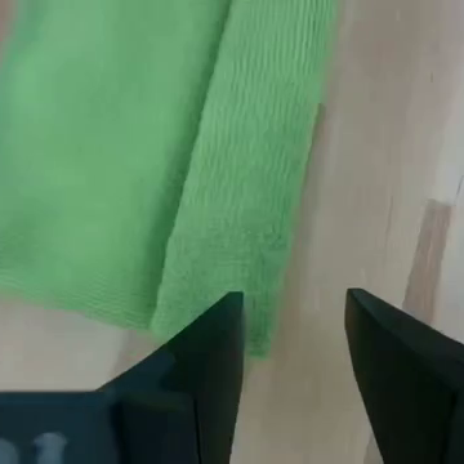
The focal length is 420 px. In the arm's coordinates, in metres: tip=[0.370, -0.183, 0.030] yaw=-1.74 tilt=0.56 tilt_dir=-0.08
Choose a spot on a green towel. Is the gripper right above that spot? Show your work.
Green towel: pixel (114, 205)
Where the gripper would land: (289, 313)
Error right in the picture ≈ -0.062 m
Error up in the picture ≈ 0.038 m
Picture right, in the arm's axes = (cos(yaw), sin(yaw)) = (cos(-1.74), sin(-1.74)) = (-0.168, -0.986)
Picture up, in the arm's axes = (-sin(yaw), cos(yaw)) = (0.986, -0.168)
Move = error right · picture right + error up · picture up = -0.062 · (-0.168, -0.986) + 0.038 · (0.986, -0.168) = (0.048, 0.055) m
Target = tip + move = (0.370, -0.183) + (0.048, 0.055) = (0.418, -0.128) m
Distance to move = √(0.048² + 0.055²) = 0.073 m
Lined up (within 0.02 m)? 0.073 ≥ 0.02, so no
